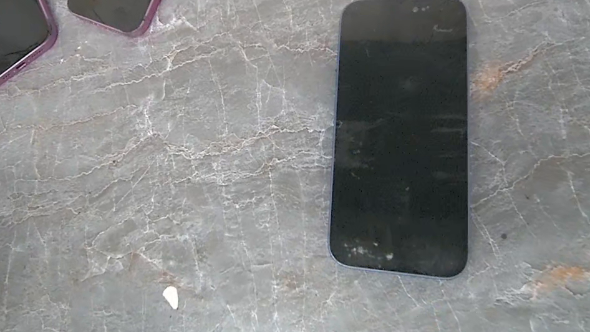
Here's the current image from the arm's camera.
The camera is 25 centimeters above the work surface.
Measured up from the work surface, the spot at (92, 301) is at 0 centimeters.
